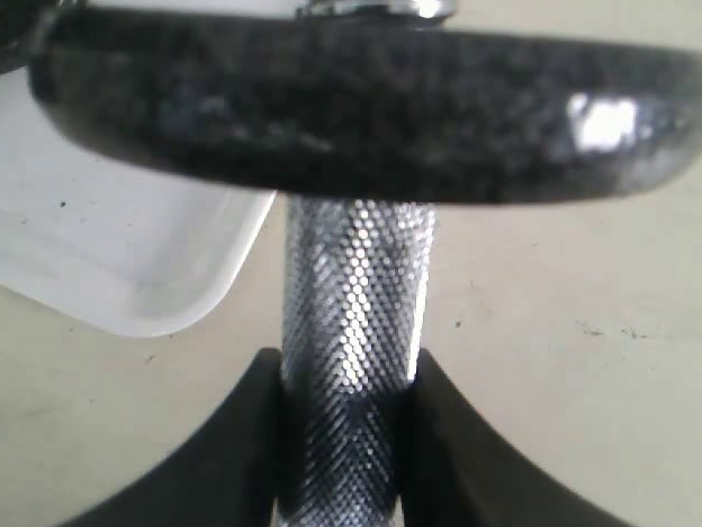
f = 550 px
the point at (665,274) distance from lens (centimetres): 21
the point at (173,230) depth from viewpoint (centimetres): 19
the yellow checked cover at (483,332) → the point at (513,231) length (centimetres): not in view
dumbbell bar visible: yes
